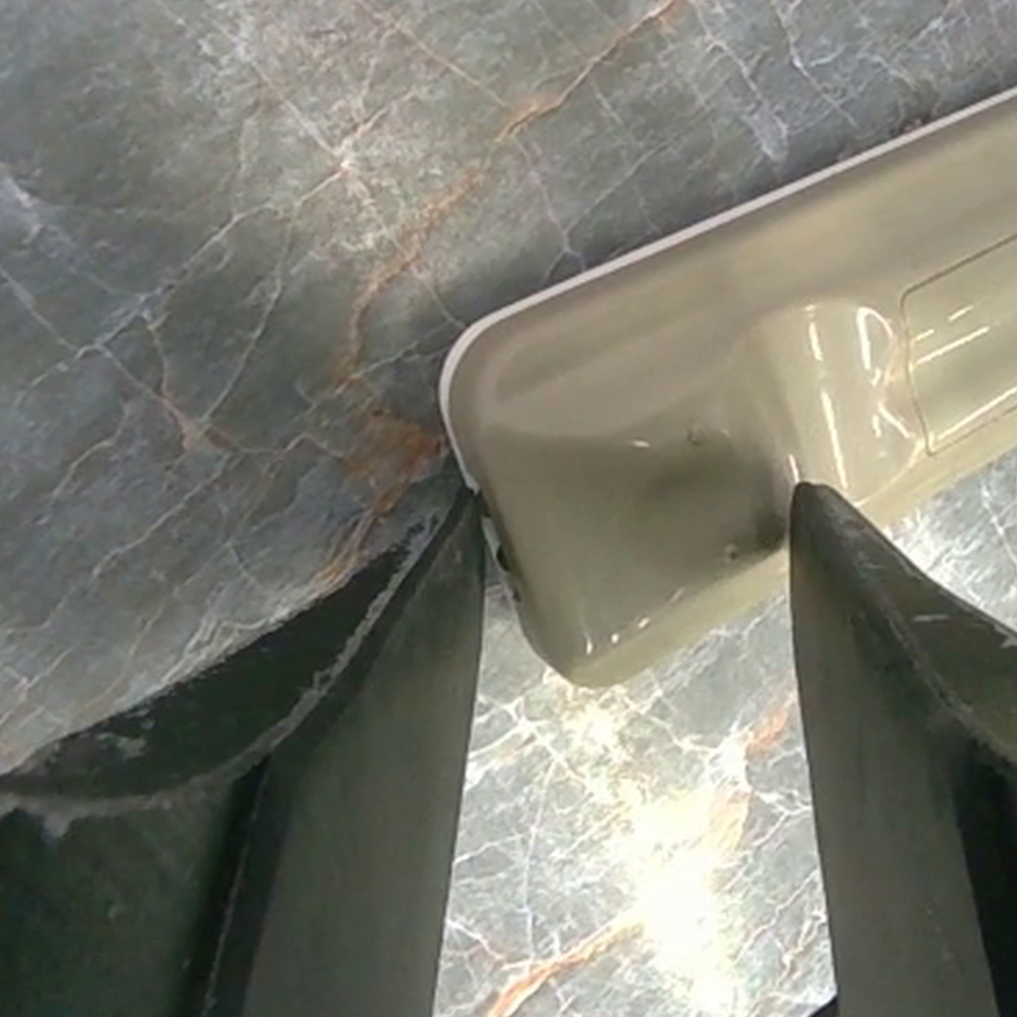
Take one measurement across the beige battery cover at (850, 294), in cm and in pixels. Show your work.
Physical span ≈ 4.6 cm
Edges: (801, 184), (936, 488)
Span in the image = sqrt((936 - 801)^2 + (488 - 184)^2) = 333 px
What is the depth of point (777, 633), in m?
0.186
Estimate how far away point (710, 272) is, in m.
0.142
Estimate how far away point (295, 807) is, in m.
0.067
